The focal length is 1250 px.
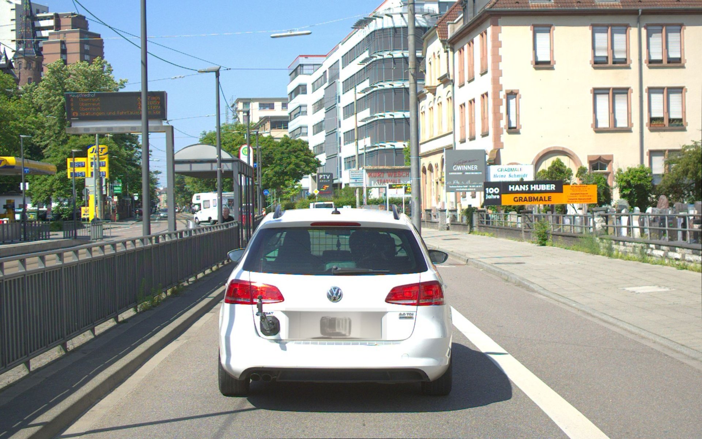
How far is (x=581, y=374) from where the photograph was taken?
11.0 m

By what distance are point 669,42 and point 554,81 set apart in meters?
6.59

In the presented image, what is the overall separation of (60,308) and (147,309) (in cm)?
483

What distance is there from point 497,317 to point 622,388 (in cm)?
628

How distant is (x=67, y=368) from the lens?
414 inches

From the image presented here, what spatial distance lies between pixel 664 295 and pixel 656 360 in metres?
7.16

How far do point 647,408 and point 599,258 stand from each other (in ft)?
65.4

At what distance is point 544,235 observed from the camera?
38468 mm

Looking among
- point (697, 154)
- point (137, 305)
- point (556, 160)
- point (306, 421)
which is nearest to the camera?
point (306, 421)

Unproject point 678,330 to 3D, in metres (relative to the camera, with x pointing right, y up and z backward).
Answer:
(3.79, -1.31, -14.37)

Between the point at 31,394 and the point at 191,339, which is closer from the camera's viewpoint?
the point at 31,394

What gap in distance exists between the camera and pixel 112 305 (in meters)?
13.8

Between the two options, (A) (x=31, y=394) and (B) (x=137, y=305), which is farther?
(B) (x=137, y=305)

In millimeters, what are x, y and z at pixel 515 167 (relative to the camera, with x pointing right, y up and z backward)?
(7387, 2074, -55359)

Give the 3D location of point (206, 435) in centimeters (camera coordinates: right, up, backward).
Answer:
(-92, -141, -806)

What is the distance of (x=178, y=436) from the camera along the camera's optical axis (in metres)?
8.02

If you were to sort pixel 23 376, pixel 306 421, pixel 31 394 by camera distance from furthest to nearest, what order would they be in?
pixel 23 376
pixel 31 394
pixel 306 421

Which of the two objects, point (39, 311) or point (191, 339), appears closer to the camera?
point (39, 311)

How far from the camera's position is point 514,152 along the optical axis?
2609 inches

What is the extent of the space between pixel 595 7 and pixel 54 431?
202ft

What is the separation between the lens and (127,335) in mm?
13358

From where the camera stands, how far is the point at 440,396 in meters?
8.98

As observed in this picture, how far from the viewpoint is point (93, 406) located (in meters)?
9.00
